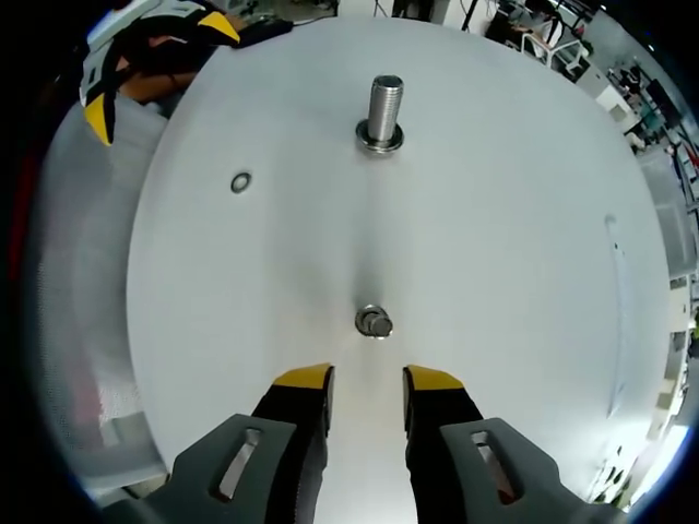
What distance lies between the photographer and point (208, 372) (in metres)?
0.133

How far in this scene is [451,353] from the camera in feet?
0.463

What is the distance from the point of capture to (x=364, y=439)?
12.8cm

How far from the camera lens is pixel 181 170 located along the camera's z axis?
164 millimetres

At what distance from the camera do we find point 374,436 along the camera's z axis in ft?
0.422

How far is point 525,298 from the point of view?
0.491 feet

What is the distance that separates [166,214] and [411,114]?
24.5cm

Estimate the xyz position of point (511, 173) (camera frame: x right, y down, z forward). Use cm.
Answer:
(14.5, -8.8, 17.1)

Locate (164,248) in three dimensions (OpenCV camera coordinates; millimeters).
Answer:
(-169, -16, 150)

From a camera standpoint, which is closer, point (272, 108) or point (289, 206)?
point (289, 206)

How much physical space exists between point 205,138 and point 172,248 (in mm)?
117

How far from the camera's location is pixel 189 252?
0.490 feet

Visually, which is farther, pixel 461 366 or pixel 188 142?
pixel 188 142

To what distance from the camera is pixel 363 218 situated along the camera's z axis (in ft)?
0.515

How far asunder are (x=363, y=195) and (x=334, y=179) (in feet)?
0.082

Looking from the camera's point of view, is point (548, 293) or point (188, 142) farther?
point (188, 142)

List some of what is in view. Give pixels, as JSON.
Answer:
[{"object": "ring", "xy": [241, 182]}]

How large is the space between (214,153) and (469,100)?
10.66 inches
